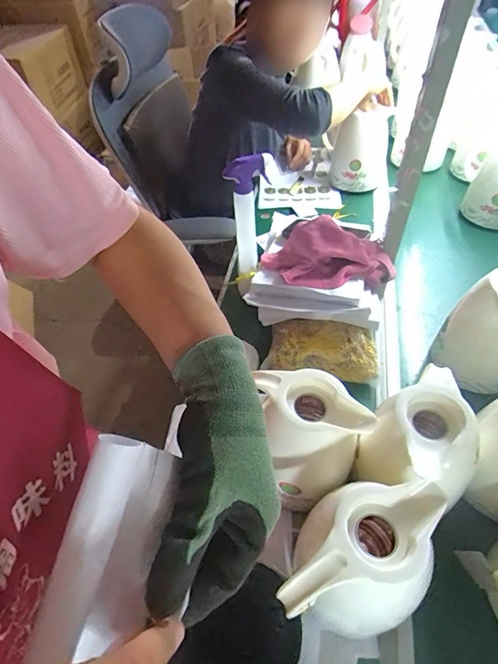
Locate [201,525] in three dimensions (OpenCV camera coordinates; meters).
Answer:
(-0.027, 0.110, 0.226)

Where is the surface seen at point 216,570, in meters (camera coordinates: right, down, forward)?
(-0.020, 0.146, 0.243)

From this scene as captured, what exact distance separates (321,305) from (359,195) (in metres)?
0.551

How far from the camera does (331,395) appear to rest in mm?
492

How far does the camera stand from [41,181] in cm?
27.4

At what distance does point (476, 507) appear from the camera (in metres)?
0.558

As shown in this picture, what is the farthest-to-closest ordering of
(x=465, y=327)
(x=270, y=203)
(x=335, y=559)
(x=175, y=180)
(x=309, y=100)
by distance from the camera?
(x=175, y=180) > (x=270, y=203) > (x=309, y=100) > (x=465, y=327) > (x=335, y=559)

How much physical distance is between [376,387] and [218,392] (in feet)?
1.654

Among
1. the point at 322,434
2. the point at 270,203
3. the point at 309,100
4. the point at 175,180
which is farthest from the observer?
the point at 175,180

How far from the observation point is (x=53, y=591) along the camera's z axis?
20.8 cm

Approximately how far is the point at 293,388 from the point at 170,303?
0.247 metres

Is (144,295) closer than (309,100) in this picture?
Yes

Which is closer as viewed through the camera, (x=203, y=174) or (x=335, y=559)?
(x=335, y=559)

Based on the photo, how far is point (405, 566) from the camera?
36.0 centimetres

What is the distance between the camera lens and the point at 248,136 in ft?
3.526

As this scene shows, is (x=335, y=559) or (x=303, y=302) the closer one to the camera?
(x=335, y=559)

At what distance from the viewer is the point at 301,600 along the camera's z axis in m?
0.392

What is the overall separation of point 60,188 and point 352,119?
98.0 centimetres

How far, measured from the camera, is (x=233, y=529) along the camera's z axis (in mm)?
249

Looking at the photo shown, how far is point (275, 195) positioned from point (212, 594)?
1.072 metres

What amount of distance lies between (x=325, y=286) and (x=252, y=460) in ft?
1.581

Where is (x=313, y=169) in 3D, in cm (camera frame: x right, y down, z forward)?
(19.7, -50.1, 122.1)

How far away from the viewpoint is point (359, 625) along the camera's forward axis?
1.492 ft
